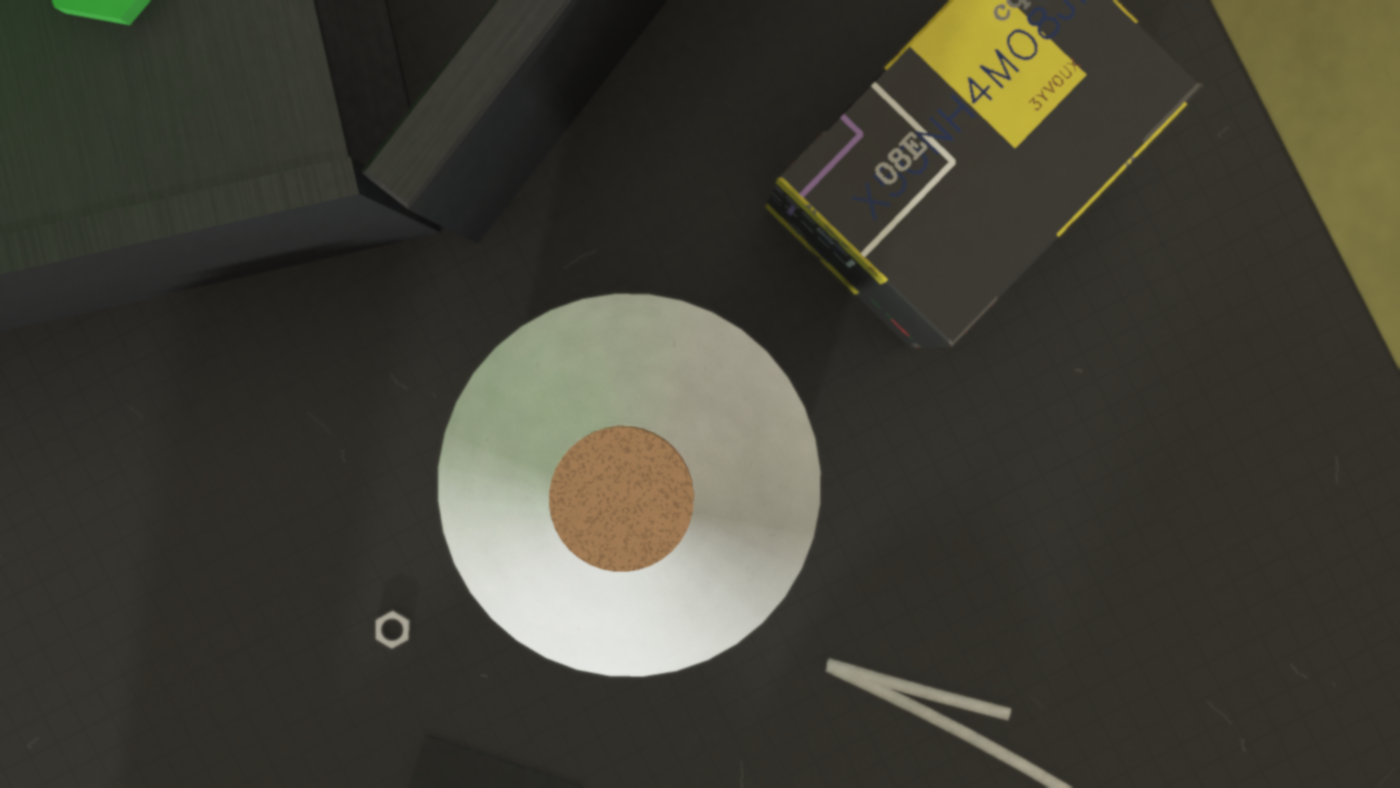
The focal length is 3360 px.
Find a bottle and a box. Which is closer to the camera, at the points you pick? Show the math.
Bottle: pixel (629, 484), depth ≈ 69.3 cm
Box: pixel (977, 154), depth ≈ 83.6 cm
Comparison: 69.3 < 83.6
Closer to the camera: bottle
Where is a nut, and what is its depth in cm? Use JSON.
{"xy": [405, 626], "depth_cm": 99.9}
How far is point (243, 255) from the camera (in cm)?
89.6
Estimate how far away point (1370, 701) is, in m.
1.005
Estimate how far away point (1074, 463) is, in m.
1.004
